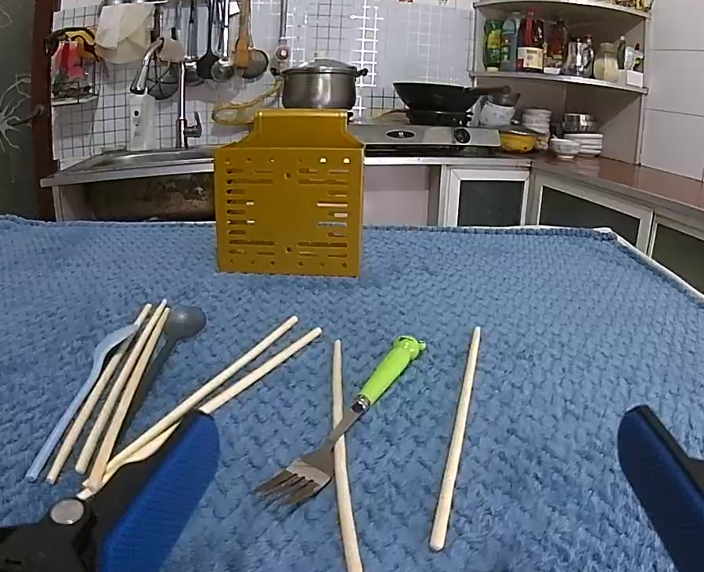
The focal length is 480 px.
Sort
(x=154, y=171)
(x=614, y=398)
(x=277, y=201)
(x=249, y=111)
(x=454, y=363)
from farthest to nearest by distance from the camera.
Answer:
(x=249, y=111), (x=154, y=171), (x=277, y=201), (x=454, y=363), (x=614, y=398)

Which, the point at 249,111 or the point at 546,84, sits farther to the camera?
the point at 546,84

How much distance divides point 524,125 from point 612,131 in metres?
0.394

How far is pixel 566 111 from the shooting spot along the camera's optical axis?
80.12 inches

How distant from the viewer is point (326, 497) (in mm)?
223

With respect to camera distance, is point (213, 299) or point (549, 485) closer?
point (549, 485)

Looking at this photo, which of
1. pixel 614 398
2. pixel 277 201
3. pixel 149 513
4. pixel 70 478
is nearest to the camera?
pixel 149 513

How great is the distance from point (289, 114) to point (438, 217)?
3.404 feet

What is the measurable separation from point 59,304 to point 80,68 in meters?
1.559

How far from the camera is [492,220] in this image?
1.543m

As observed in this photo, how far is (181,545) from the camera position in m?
0.189

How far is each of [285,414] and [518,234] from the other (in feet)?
1.571

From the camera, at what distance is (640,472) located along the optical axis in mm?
84

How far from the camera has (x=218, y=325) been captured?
389 mm

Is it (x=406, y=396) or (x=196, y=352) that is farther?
(x=196, y=352)

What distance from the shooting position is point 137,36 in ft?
4.709

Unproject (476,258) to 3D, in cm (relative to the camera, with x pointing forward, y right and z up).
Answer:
(55.1, 14.5, 3.1)

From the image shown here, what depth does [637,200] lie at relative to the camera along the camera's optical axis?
41.37 inches

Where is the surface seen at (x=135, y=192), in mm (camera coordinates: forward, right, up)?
(1303, -643, 266)

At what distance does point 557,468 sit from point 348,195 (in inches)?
12.68

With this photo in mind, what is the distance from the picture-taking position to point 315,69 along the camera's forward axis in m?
1.403

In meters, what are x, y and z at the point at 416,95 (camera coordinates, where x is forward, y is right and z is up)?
(1.541, 0.210, 0.649)

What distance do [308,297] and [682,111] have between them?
5.539ft
